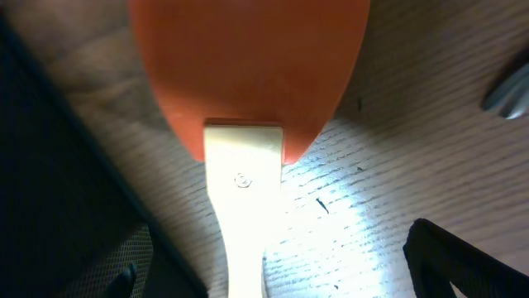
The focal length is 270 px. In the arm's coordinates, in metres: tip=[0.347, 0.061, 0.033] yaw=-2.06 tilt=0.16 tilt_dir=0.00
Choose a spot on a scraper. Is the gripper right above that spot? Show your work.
Scraper: pixel (221, 93)
Going straight down, the gripper lands at: (266, 211)
Offset right in the picture ≈ -0.017 m
Offset up in the picture ≈ 0.051 m
Picture right, in the arm's axes = (cos(yaw), sin(yaw)) = (cos(-2.06), sin(-2.06)) = (-0.470, -0.883)
Picture up, in the arm's axes = (-sin(yaw), cos(yaw)) = (0.883, -0.470)
Move = offset right × picture right + offset up × picture up = -0.017 × (-0.470, -0.883) + 0.051 × (0.883, -0.470) = (0.053, -0.009) m
Goal = tip + move = (0.347, 0.061) + (0.053, -0.009) = (0.400, 0.052) m
Distance to move = √(0.053² + (-0.009)²) = 0.054 m
Lined up (within 0.02 m)? 0.054 ≥ 0.02, so no
